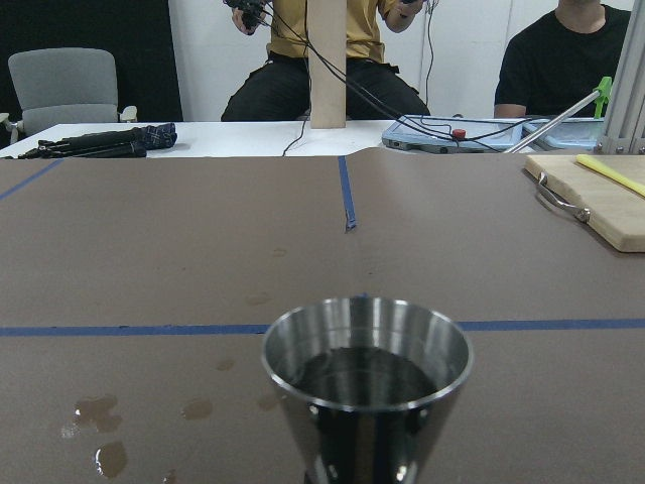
Guess how far the surface at column 372, row 331 is from the lens.
a) 0.20m b) 0.12m
a

Guess how far the surface at column 313, row 255 is from the lens.
a) 0.62m b) 0.41m
b

Guess how far the surface at column 566, row 135 is from the lens.
a) 1.04m b) 2.00m c) 0.54m
a

Guess how far the surface at column 147, row 401 is from the lens.
a) 0.26m b) 0.14m
a

Guess how far the surface at column 524, row 54 is from the lens.
a) 1.46m b) 0.75m
a

Guess how far the surface at column 232, row 162 is from the lens.
a) 0.37m b) 0.65m
b

